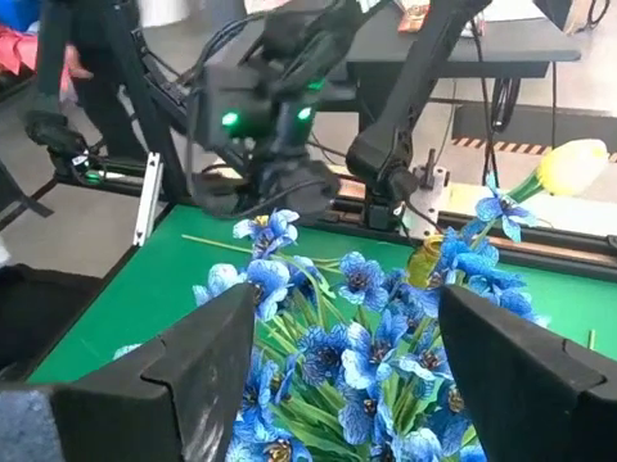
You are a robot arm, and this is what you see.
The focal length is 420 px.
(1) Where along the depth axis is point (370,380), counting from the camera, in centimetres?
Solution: approximately 15.8 centimetres
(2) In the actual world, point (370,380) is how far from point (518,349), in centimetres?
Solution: approximately 9.5 centimetres
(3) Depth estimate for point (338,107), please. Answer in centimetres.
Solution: approximately 92.6 centimetres
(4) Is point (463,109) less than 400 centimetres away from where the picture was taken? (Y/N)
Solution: Y
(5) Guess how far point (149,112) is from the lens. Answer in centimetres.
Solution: approximately 61.4 centimetres
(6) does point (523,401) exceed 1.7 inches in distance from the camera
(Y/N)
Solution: Y
